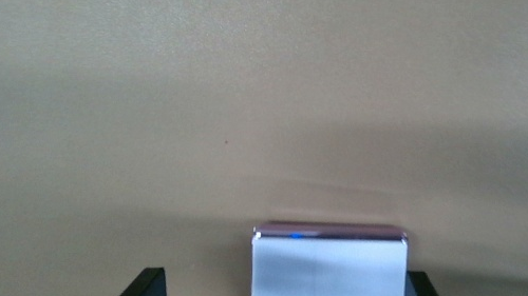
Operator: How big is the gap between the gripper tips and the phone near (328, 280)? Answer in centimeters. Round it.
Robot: 4 centimeters, roughly.
